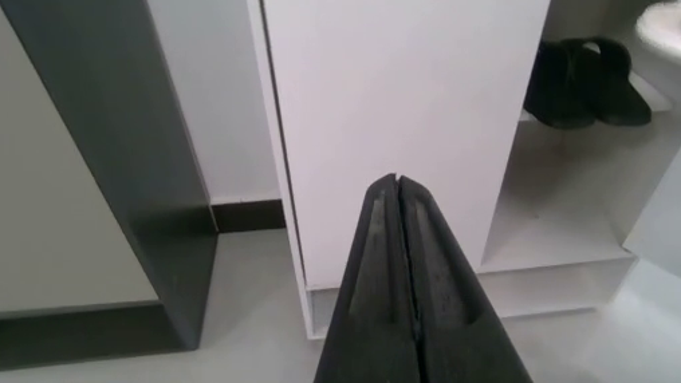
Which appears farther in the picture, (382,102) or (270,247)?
(270,247)

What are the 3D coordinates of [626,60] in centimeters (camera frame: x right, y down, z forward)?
(38.1, -17.4, 56.6)

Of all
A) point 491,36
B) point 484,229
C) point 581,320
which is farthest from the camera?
point 581,320

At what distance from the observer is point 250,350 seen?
0.704m

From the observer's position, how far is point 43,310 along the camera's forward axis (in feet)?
1.964

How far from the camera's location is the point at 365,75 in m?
0.420

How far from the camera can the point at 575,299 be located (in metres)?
0.710

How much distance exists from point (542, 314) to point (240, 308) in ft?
1.728

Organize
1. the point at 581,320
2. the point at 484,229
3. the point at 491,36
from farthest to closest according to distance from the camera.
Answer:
the point at 581,320 > the point at 484,229 > the point at 491,36

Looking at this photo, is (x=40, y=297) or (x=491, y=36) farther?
(x=40, y=297)

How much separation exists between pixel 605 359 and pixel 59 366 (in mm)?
868

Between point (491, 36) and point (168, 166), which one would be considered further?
point (168, 166)

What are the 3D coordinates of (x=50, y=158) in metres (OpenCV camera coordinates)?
(-0.290, -0.032, 0.451)

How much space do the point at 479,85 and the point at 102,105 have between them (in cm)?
40.0

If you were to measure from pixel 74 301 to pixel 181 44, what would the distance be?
0.395 meters

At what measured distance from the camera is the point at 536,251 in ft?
2.147

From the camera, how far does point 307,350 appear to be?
70.1 centimetres

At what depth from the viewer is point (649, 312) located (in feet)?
2.378

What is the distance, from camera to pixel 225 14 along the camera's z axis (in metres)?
0.649

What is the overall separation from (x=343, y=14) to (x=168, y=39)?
392 millimetres

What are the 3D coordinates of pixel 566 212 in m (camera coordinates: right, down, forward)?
(0.376, 0.035, 0.704)

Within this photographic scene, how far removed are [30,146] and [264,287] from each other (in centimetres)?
45.0

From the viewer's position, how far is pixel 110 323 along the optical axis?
0.670m
